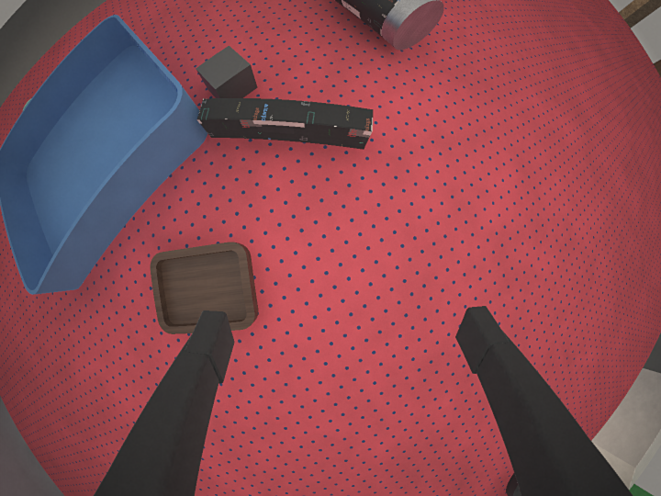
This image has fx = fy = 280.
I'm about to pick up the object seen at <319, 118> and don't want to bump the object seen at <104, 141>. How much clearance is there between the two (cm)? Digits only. 0.4
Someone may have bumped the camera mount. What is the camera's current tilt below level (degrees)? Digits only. 86
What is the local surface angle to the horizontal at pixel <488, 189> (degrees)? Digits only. 0
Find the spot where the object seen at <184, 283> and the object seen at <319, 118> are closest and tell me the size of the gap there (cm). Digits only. 8.2
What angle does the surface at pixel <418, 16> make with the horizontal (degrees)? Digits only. 90
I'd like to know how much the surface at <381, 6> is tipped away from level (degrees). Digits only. 64
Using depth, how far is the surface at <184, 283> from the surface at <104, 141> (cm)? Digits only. 16.5
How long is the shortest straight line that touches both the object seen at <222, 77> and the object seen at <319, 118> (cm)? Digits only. 0.8
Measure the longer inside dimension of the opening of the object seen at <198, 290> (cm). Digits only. 6.7
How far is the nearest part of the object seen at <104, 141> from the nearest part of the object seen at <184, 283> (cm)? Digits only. 4.7
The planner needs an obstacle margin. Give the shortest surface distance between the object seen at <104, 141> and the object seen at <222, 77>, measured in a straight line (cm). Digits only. 1.8
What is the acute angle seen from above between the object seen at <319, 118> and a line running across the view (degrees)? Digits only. 6
